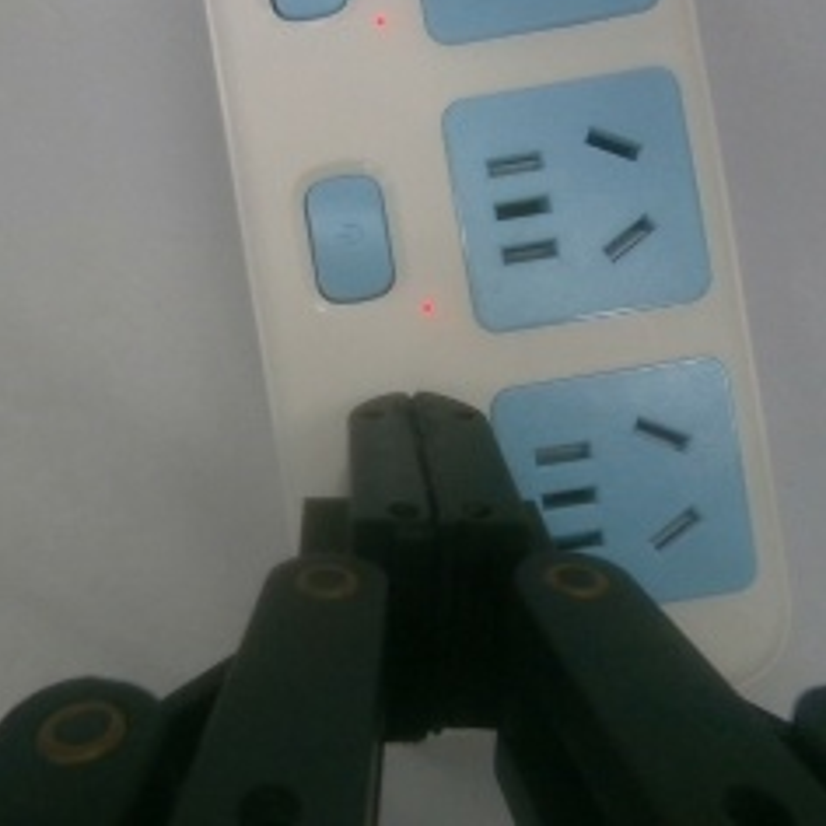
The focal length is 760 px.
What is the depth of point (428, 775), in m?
0.134
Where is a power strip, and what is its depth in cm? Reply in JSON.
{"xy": [474, 145], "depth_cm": 11.0}
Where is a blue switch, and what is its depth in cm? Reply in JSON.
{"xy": [351, 257], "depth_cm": 11.1}
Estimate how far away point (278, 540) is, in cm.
14.1
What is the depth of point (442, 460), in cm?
8.2
